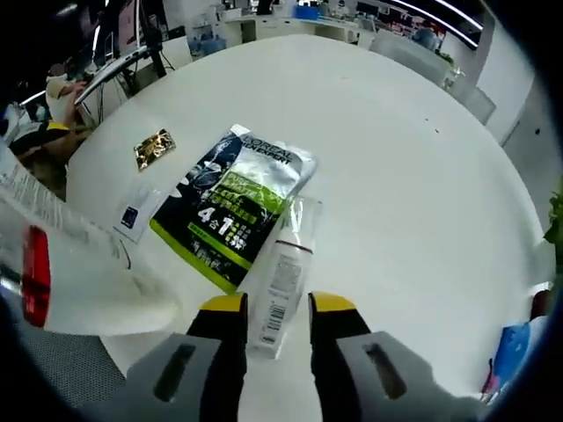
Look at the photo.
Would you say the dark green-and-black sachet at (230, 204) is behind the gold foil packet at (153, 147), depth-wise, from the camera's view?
nope
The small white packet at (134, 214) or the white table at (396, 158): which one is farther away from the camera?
the white table
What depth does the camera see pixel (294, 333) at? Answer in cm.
11.6 centimeters
